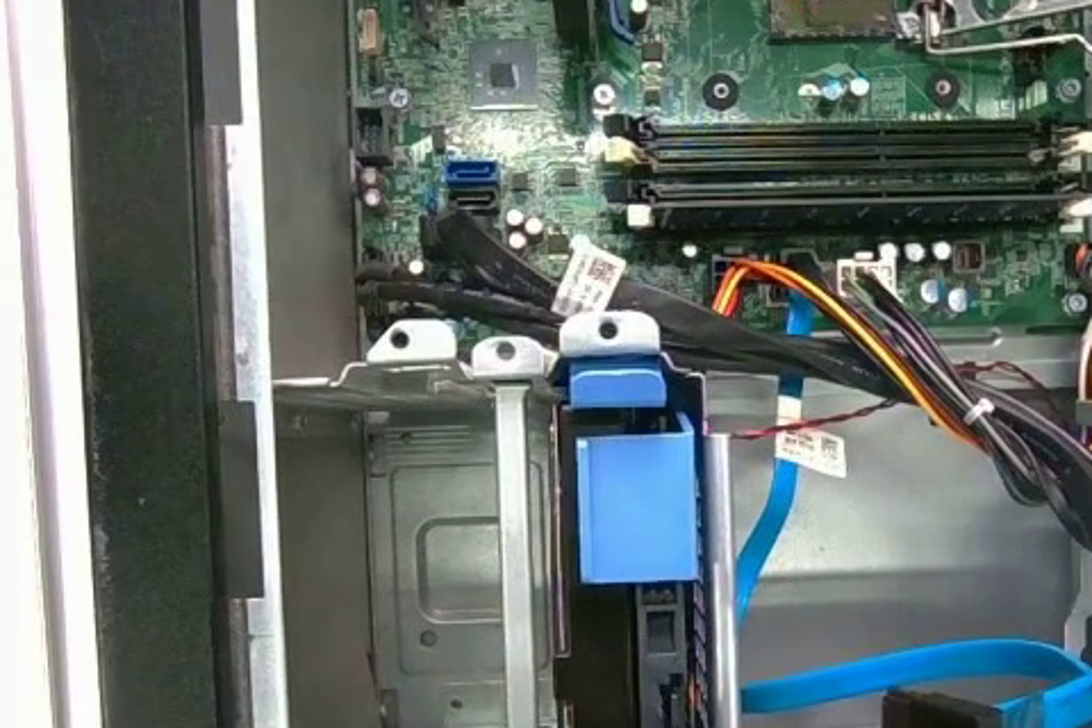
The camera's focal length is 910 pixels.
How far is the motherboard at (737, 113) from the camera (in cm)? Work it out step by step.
Physical size ≈ 24.3 cm
Endpoints: (356, 113), (1084, 113)
Apparent size = 1084 − 356 = 728 px
Distance from the camera = focal length × physical size / apparent size = 910 × 24.3 / 728 = 30.4 cm
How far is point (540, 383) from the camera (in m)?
0.16
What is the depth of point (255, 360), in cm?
14.6
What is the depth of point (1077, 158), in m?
0.29
